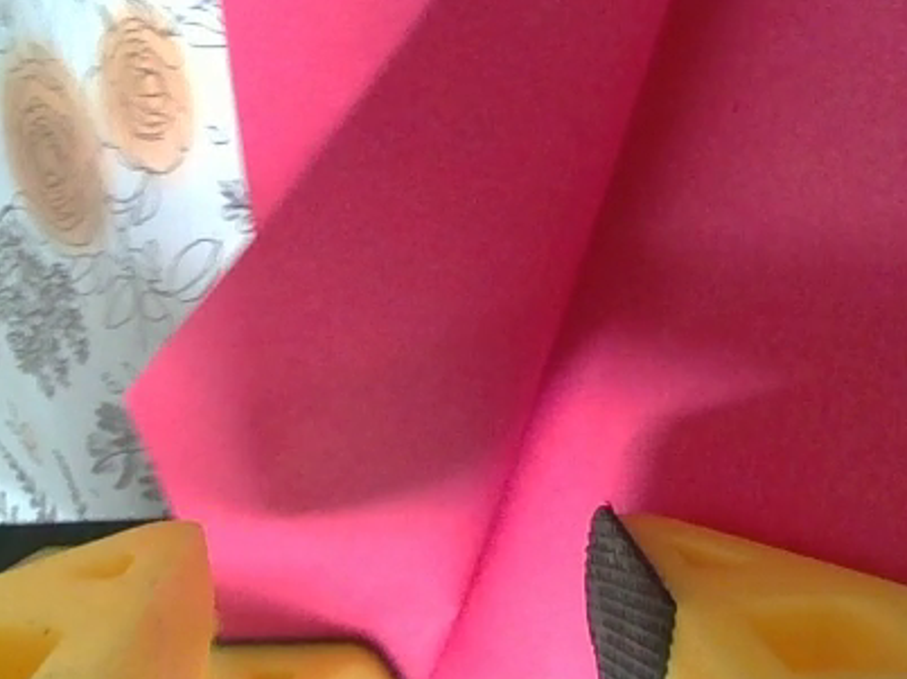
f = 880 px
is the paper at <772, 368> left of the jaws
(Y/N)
N
